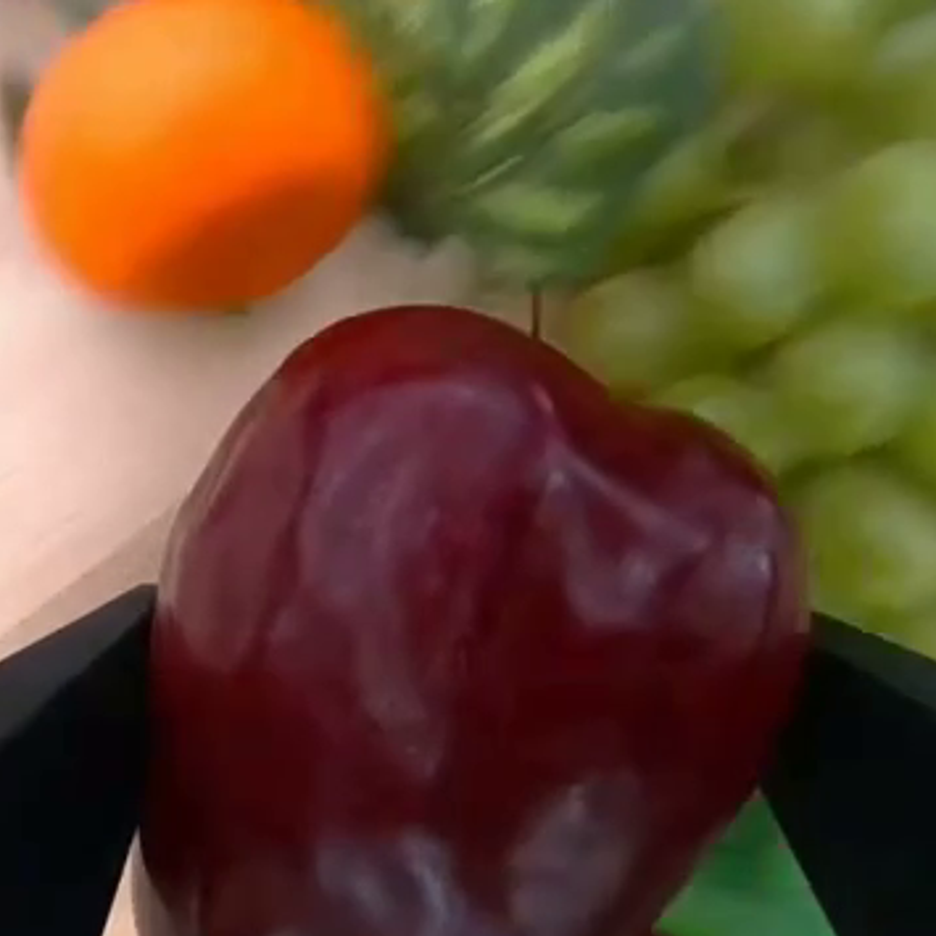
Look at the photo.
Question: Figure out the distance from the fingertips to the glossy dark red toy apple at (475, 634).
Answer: approx. 39 millimetres

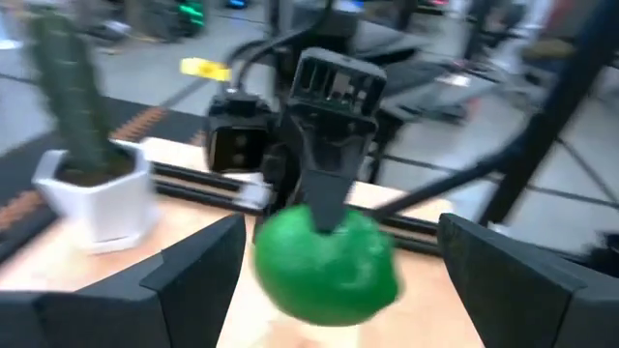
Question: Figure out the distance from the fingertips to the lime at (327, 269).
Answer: approx. 46 millimetres

